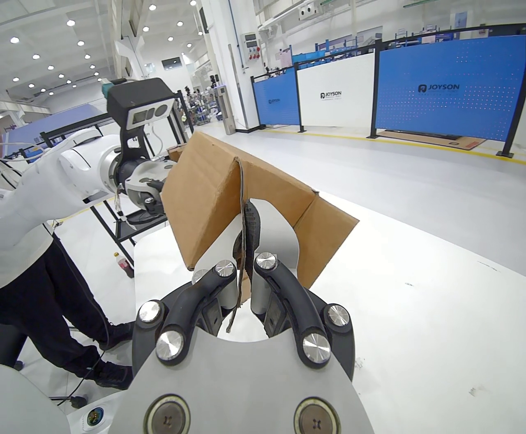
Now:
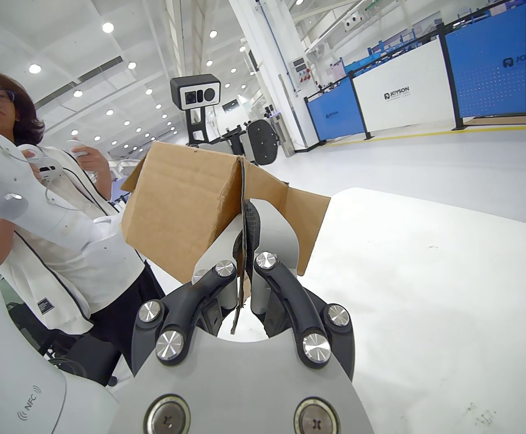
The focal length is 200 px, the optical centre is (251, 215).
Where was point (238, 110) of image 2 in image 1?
[180, 70]
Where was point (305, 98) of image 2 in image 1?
[252, 77]
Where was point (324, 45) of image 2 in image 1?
[277, 26]
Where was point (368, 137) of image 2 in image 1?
[301, 130]
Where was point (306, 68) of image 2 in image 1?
[257, 45]
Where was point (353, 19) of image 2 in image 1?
[308, 9]
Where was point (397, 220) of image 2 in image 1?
hidden
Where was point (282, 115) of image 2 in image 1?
[227, 89]
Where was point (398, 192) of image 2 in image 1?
[319, 183]
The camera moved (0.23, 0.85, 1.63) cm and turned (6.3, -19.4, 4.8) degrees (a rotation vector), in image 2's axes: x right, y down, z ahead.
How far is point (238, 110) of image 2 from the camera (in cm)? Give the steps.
Match in image 1: (180, 70)
Lens distortion: too large to triangulate
Estimated depth ≈ 516.6 cm
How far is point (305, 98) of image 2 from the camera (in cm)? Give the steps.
Match in image 1: (252, 77)
Lens distortion: too large to triangulate
Estimated depth ≈ 386.1 cm
